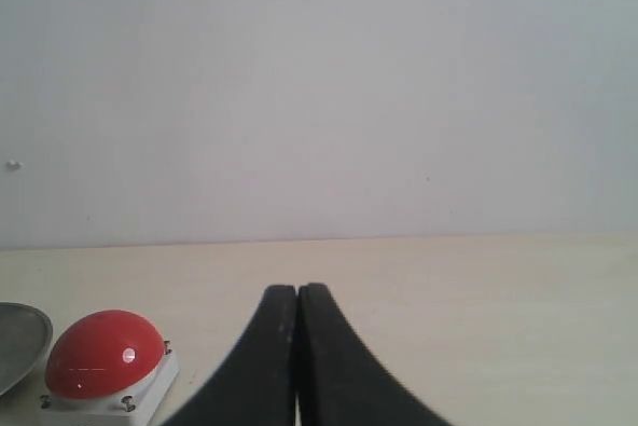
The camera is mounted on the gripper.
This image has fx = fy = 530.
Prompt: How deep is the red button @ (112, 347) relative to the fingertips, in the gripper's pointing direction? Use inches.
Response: Looks like 9.3 inches.

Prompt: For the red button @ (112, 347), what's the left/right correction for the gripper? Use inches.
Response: 5.3 inches left or so.

